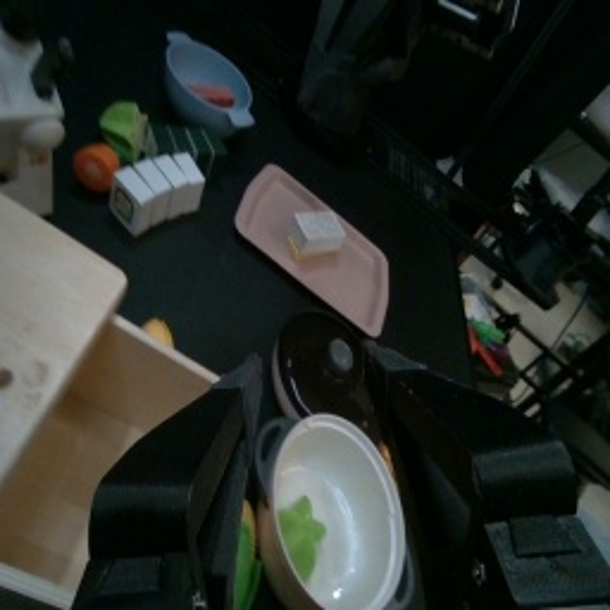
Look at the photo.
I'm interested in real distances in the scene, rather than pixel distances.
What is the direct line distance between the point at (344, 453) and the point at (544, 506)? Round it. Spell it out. twenty-seven centimetres
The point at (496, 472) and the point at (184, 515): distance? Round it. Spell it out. six centimetres
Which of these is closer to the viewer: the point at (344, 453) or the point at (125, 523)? the point at (125, 523)
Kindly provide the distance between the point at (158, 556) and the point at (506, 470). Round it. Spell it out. seven centimetres
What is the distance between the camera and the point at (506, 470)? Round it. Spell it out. seven centimetres
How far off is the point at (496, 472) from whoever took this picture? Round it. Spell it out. seven centimetres
